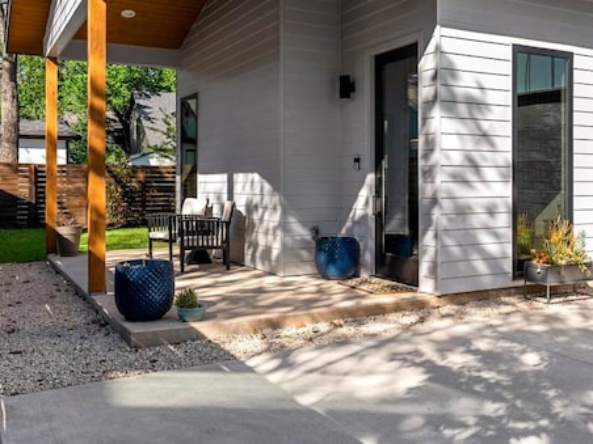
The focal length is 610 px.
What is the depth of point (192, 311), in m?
4.293
